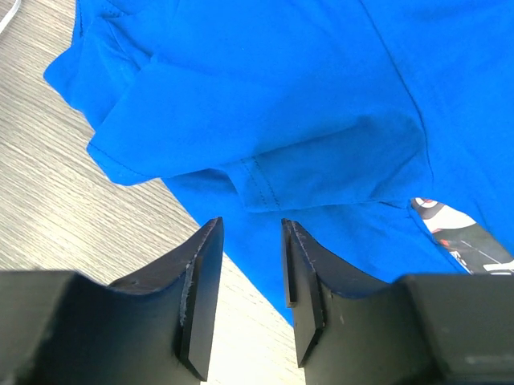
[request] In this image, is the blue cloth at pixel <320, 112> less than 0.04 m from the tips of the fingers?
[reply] no
